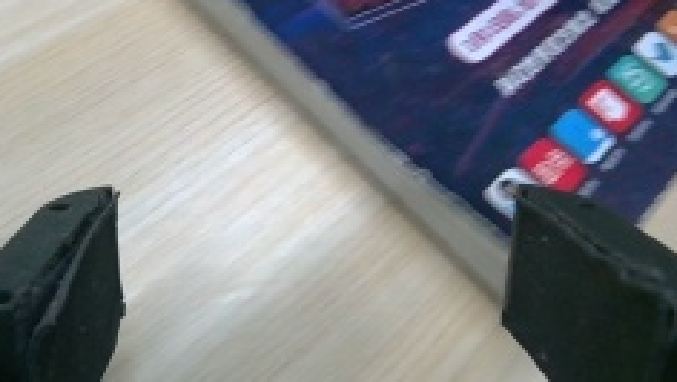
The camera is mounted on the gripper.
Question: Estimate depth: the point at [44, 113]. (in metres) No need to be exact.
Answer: 0.13

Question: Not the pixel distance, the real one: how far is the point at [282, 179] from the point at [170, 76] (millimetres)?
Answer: 38

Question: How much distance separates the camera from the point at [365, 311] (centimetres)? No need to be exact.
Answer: 13

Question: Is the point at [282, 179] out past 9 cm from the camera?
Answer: yes

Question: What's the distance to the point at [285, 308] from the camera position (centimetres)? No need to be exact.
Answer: 13

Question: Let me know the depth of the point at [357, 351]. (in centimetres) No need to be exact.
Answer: 13

